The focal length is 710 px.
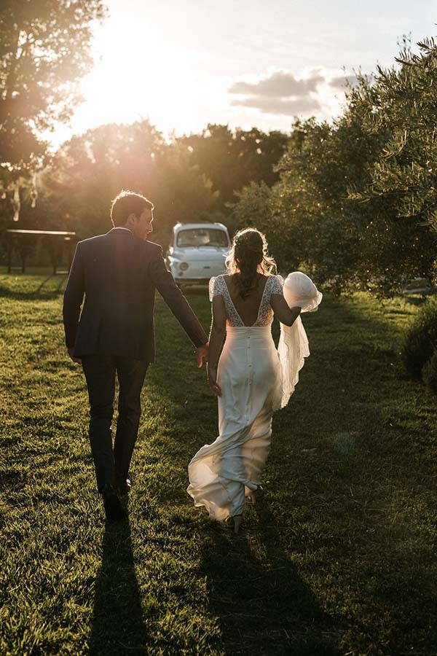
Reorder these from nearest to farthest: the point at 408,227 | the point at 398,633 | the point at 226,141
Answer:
the point at 398,633
the point at 408,227
the point at 226,141

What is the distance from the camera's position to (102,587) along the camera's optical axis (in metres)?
3.94

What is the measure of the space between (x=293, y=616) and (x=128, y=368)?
2.08m

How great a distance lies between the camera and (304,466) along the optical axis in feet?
20.7

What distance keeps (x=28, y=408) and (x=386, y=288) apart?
17.7ft

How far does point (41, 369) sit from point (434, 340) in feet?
18.5

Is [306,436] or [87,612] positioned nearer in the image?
[87,612]

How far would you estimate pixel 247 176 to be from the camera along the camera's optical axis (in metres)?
56.2

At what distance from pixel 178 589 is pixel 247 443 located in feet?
4.28

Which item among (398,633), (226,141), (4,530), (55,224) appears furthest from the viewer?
(226,141)

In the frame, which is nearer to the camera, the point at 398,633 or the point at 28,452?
the point at 398,633

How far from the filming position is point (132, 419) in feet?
17.1

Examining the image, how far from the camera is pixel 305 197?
45.8ft

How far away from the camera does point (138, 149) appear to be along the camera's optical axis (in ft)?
130

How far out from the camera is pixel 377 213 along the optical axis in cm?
972

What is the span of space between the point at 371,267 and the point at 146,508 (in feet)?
20.7

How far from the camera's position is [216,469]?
196 inches

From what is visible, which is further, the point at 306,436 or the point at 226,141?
the point at 226,141

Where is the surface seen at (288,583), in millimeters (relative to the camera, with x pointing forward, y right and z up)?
(4059, 401, -1458)

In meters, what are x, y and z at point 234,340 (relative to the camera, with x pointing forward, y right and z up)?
(5.07, 0.11, -0.09)

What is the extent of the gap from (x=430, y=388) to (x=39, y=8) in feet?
68.6

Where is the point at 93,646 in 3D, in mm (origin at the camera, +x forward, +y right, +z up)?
(3377, -594, -1515)

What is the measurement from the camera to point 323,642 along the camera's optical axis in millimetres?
3443
